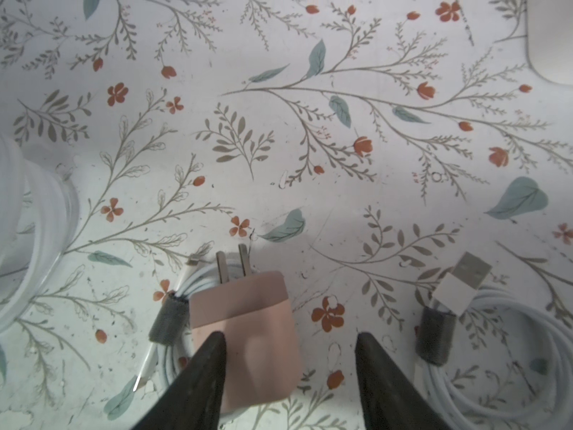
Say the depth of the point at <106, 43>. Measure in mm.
183 millimetres.

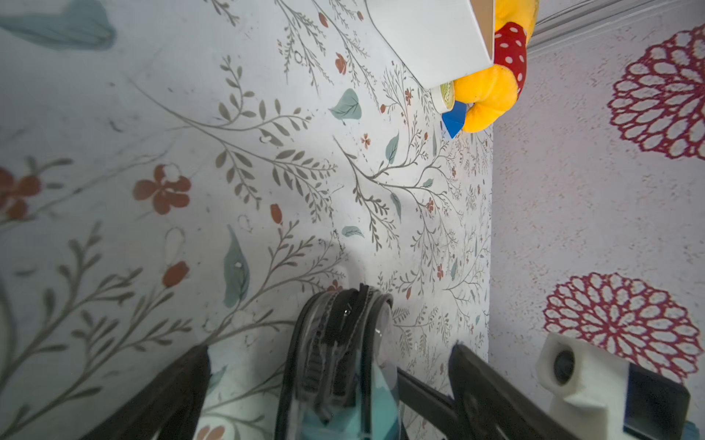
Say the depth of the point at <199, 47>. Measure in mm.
95 millimetres.

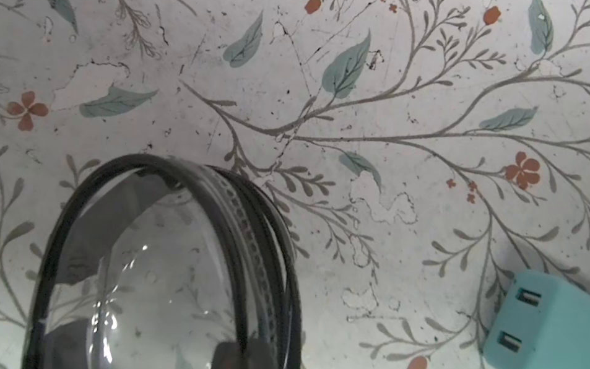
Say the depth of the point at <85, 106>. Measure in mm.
158 millimetres.

